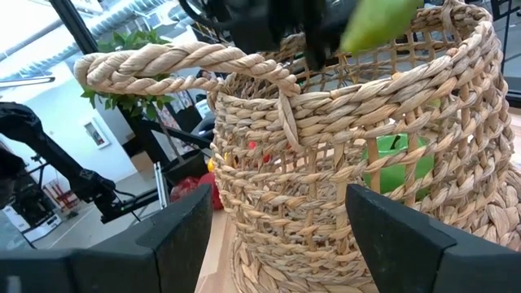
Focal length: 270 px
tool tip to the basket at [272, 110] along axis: 0.061 m.
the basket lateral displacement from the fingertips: 0.003 m left.
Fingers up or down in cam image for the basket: Up.
